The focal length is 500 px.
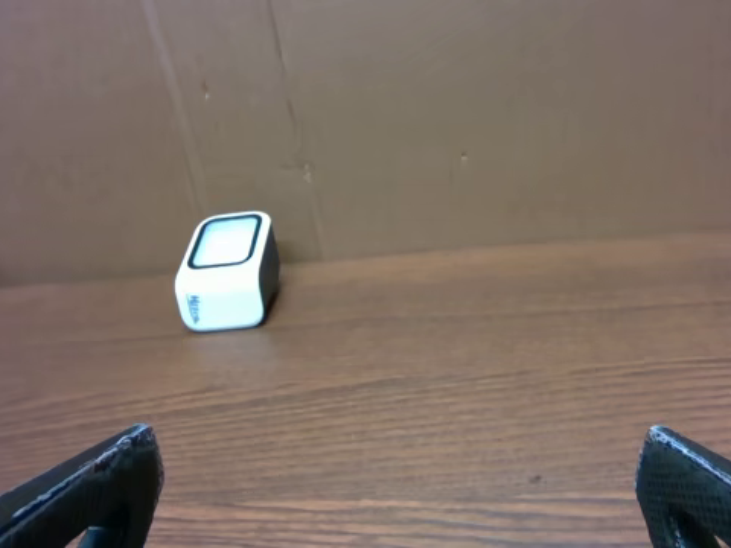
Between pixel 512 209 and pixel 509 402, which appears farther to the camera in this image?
pixel 512 209

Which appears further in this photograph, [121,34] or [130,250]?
[130,250]

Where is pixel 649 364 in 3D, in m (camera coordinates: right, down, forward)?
(0.222, 0.071, 0.370)

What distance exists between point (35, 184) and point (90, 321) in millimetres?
228

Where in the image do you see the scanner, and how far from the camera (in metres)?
(230, 273), 0.509 metres

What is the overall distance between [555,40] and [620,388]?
36.9cm

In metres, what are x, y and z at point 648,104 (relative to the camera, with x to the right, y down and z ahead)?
(0.311, -0.187, 0.521)

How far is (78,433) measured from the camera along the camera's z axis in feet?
1.354

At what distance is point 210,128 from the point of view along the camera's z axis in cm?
61.2

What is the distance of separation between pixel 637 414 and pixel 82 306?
24.97 inches

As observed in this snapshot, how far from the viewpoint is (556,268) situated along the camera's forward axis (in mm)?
535

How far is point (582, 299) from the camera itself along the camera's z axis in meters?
0.471

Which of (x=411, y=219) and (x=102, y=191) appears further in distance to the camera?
(x=102, y=191)

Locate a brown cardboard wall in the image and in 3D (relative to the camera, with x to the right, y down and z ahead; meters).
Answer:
[524,124], at (0.182, -0.171, 0.551)

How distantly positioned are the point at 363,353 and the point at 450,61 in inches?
13.04

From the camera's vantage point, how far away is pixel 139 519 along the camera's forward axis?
91 mm

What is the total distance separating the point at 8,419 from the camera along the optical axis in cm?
44.7

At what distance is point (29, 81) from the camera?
0.623m

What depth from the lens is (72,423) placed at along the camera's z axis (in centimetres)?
42.7
